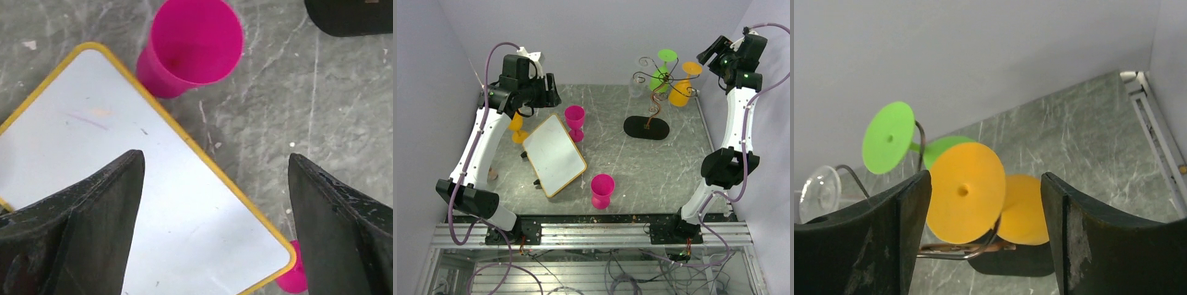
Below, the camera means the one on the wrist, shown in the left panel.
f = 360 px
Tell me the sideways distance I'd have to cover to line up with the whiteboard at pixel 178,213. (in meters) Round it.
Left 0.04 meters
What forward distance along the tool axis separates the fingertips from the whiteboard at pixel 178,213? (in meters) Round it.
0.07 meters
